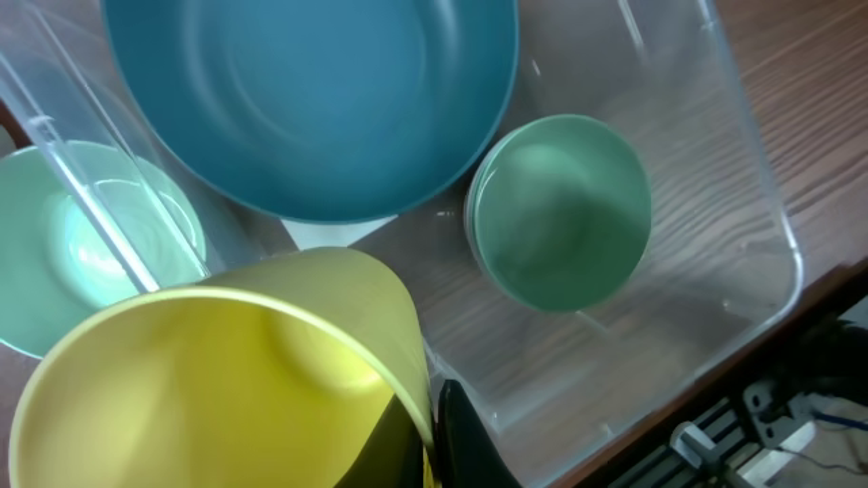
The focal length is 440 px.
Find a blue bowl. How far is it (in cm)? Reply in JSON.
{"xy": [323, 102], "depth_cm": 28.9}
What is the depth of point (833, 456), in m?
0.40
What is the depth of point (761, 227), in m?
0.38
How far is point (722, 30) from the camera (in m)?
0.35
